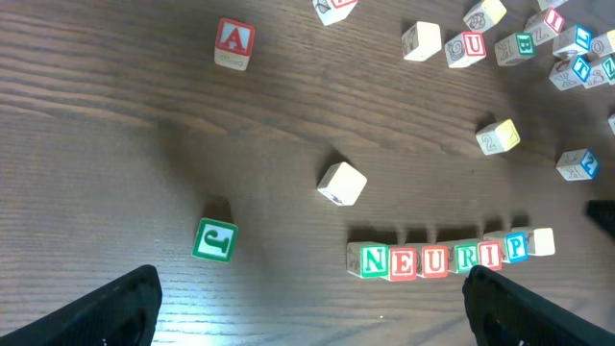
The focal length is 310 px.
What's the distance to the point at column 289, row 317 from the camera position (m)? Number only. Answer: 0.289
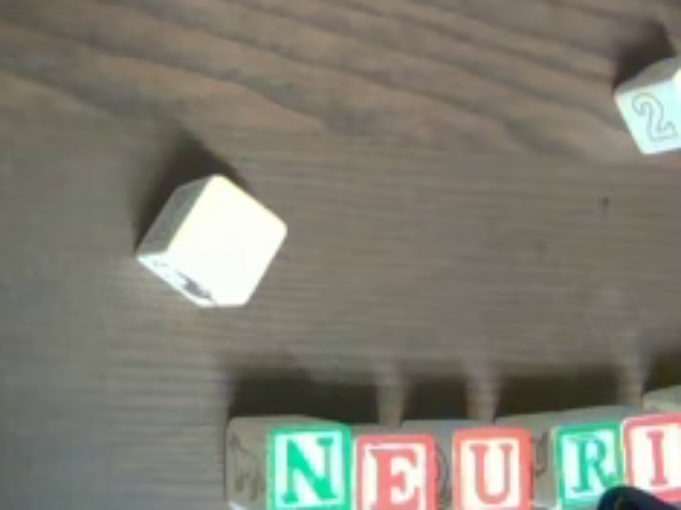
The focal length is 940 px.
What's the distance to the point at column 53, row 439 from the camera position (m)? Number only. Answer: 0.286
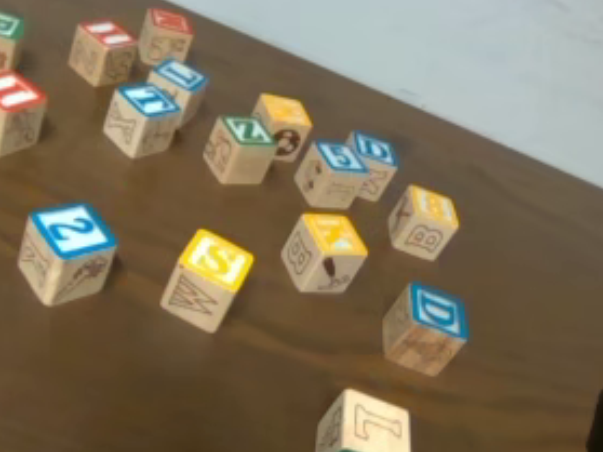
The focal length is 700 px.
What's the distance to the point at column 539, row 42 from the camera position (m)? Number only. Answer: 0.590
